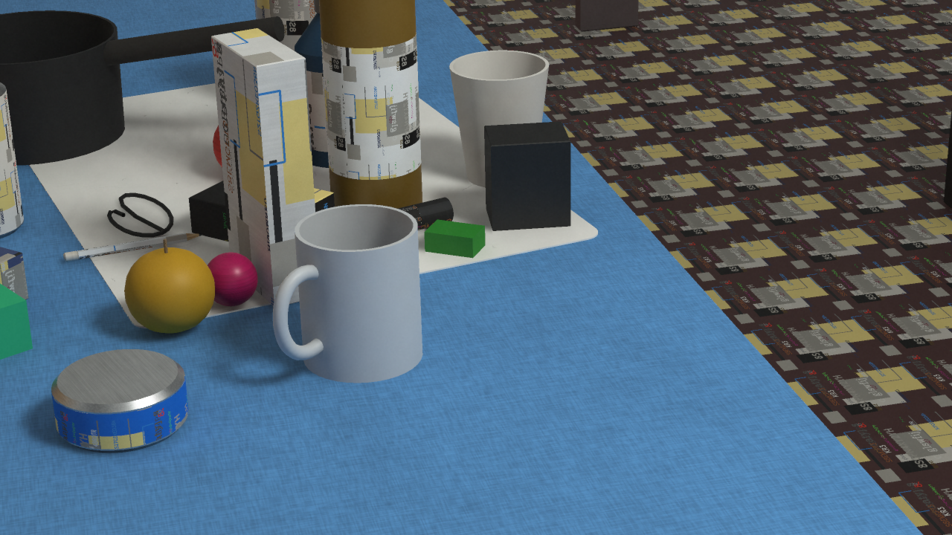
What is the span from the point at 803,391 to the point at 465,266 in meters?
1.65

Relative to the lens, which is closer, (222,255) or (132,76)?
(222,255)

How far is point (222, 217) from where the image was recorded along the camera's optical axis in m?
1.45

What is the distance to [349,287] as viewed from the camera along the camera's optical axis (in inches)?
47.26

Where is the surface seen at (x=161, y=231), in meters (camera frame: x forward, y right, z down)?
(1.468, -0.254, -0.029)

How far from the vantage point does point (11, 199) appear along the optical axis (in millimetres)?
1469

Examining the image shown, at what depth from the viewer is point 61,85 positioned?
1607 mm

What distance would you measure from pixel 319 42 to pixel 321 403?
459 mm

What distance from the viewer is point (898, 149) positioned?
394.7cm

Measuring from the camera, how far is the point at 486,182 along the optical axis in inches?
58.36

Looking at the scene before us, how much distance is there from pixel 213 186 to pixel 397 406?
0.36m

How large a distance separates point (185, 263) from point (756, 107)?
308.8cm

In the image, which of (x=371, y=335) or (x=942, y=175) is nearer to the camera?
(x=371, y=335)

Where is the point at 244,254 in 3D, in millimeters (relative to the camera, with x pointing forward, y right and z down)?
(1372, -175, -10)

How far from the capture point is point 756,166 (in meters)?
3.87

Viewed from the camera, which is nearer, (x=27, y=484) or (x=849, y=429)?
(x=27, y=484)

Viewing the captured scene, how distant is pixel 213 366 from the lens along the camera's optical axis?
1.26 m
